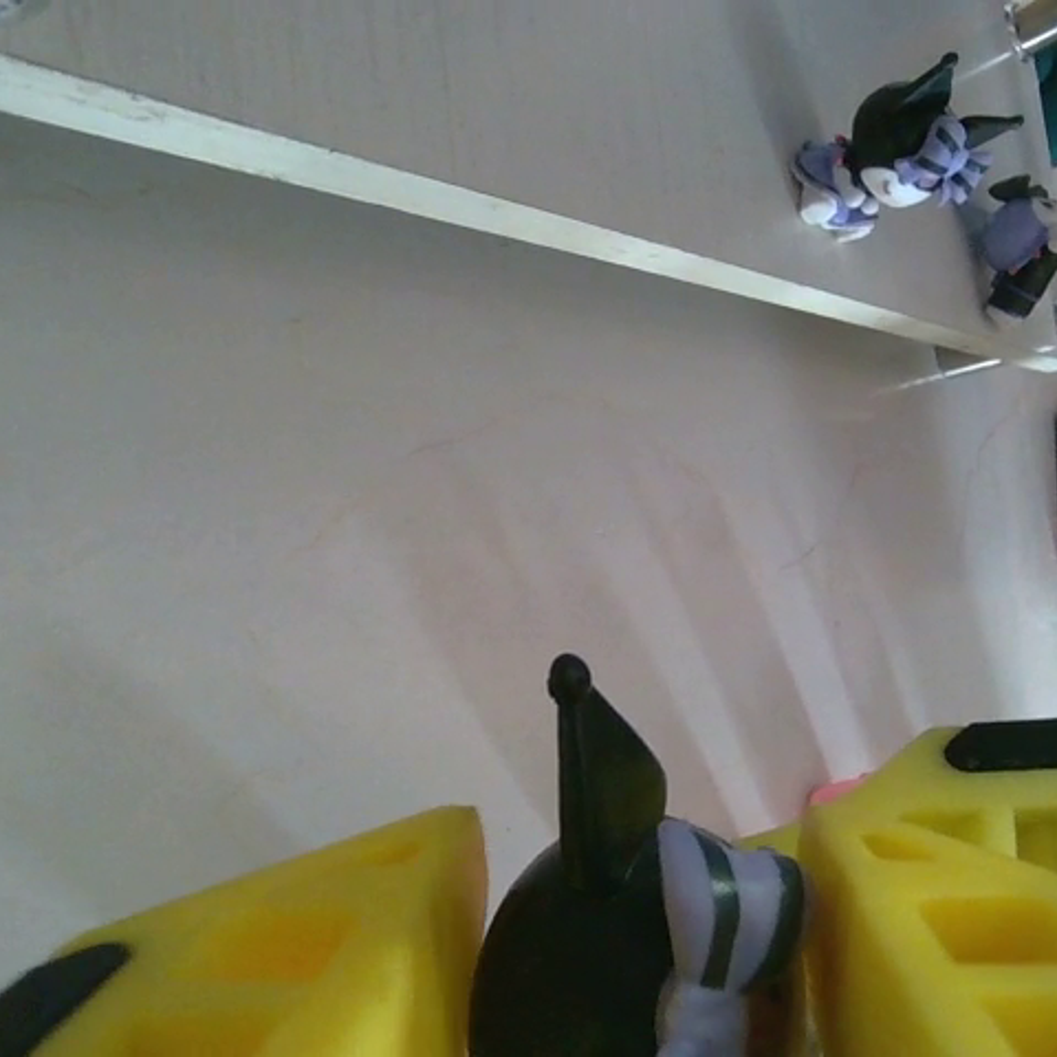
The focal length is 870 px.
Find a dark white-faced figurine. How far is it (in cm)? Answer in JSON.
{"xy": [912, 153], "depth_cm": 24.5}
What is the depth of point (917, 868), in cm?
7.5
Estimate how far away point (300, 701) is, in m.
0.207
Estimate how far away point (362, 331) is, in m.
0.231
